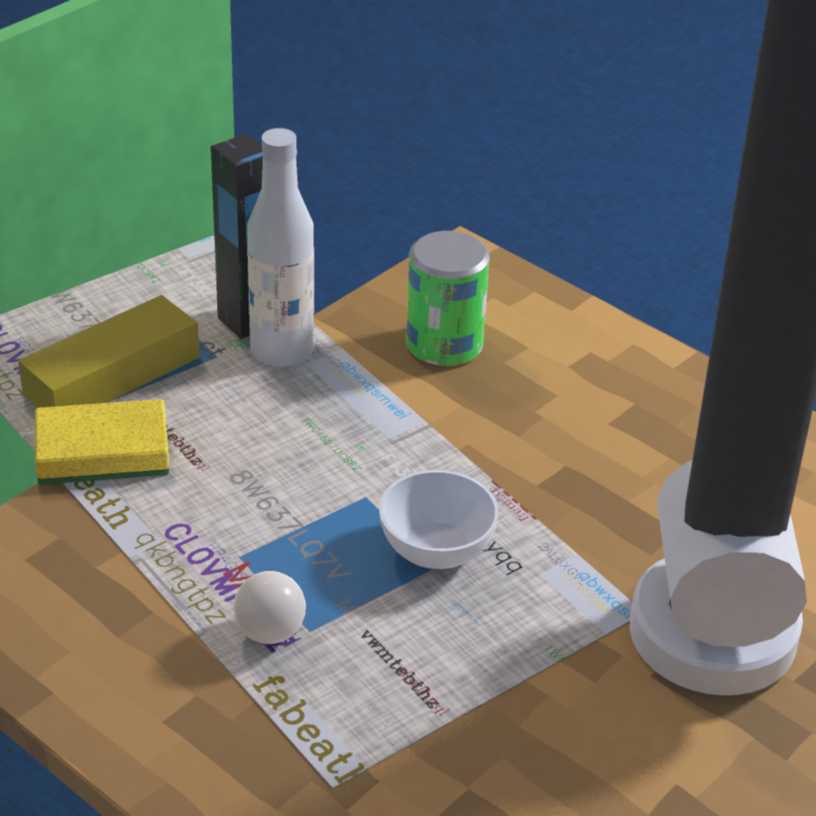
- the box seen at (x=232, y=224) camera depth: 5.5 feet
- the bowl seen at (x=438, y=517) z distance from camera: 5.1 feet
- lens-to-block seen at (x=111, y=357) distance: 5.5 feet
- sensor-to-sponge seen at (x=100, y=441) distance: 5.2 feet
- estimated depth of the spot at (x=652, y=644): 4.7 feet
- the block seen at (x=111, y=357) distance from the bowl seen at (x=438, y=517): 1.1 feet
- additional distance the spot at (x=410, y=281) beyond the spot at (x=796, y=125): 1.9 feet
